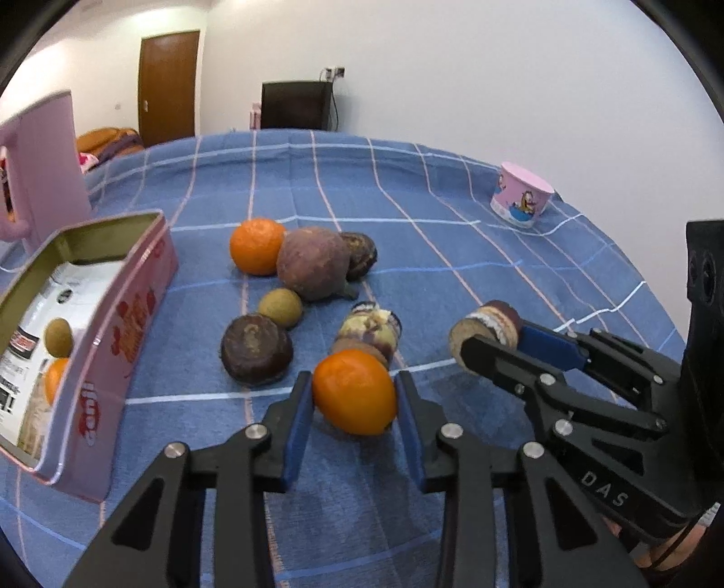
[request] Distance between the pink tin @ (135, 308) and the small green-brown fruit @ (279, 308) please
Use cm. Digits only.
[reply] 9.4
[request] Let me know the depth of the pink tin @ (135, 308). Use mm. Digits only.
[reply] 130
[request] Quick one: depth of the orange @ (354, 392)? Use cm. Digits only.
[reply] 10.5
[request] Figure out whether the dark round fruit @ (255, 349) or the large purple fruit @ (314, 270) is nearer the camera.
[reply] dark round fruit
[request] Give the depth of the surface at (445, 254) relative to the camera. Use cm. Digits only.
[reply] 25.9
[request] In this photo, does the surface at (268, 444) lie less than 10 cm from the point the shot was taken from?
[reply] Yes.
